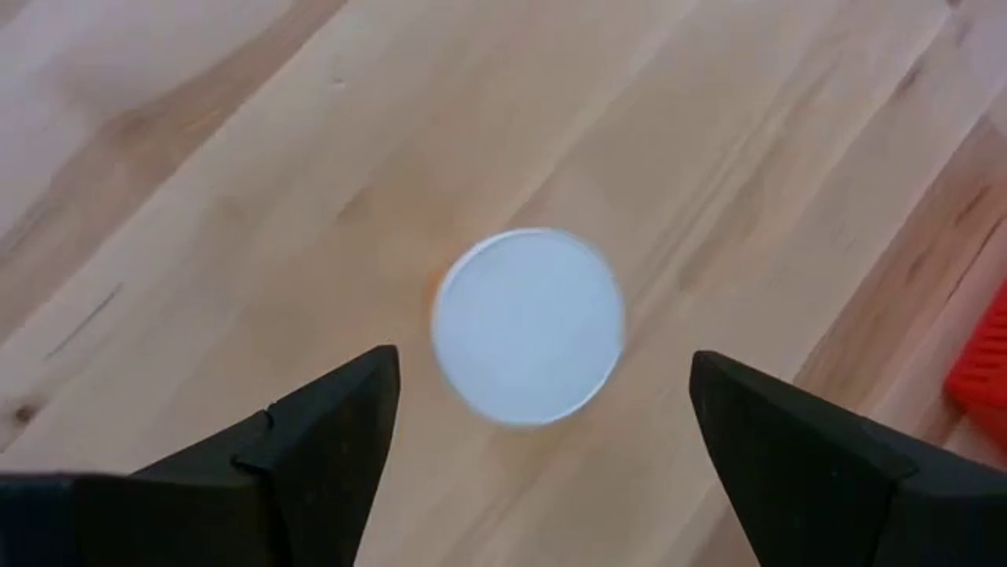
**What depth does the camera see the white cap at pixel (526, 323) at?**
116 mm

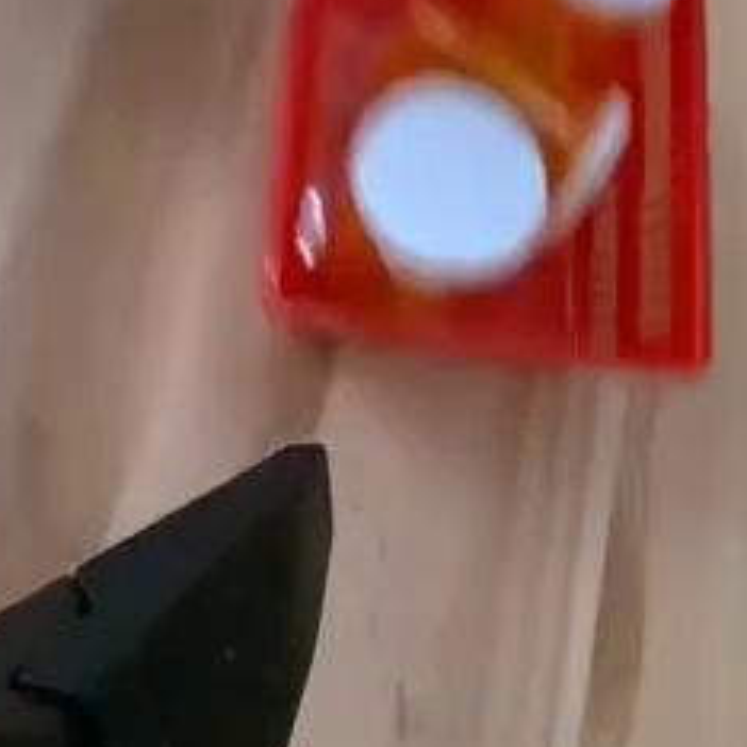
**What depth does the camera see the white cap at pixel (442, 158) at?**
236 mm

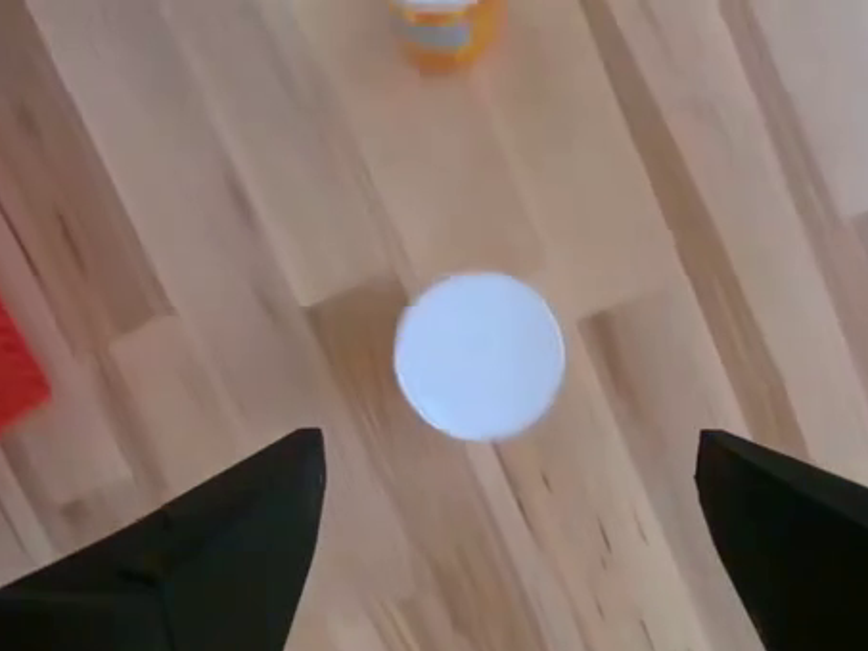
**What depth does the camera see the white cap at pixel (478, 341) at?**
161 mm

